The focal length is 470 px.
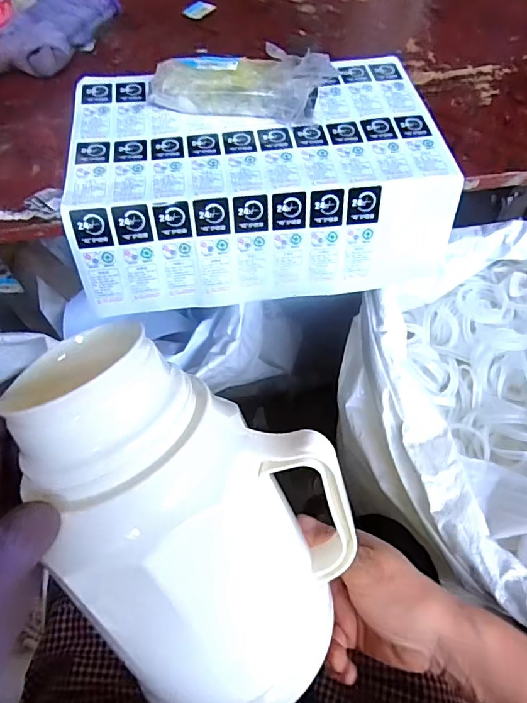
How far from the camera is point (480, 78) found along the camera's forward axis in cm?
42.4

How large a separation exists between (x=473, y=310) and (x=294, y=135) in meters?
0.304

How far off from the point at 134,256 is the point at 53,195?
7.4cm

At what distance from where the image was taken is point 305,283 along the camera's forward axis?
1.346ft

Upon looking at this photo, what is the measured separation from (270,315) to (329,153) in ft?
1.684

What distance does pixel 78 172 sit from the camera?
358 millimetres

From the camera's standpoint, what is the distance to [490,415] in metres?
0.518

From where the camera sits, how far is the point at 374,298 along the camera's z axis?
1.650 feet

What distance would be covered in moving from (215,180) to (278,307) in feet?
1.752

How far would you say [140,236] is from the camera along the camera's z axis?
14.09 inches

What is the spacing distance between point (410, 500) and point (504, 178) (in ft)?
0.957

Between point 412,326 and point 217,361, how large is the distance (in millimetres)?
248

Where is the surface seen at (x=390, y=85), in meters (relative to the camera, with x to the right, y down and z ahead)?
(0.113, -0.237, 0.415)

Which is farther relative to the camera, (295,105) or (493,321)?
(493,321)

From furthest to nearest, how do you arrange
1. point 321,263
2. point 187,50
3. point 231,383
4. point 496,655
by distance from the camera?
1. point 231,383
2. point 187,50
3. point 321,263
4. point 496,655

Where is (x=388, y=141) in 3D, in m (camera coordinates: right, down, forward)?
(0.103, -0.173, 0.383)

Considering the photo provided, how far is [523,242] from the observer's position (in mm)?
491

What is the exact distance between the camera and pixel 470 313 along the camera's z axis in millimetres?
550

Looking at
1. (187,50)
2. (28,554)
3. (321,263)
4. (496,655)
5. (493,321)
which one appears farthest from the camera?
(493,321)

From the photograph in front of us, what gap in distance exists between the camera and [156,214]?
350mm

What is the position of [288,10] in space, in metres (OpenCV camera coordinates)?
(0.025, -0.346, 0.473)

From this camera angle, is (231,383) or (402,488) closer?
(402,488)
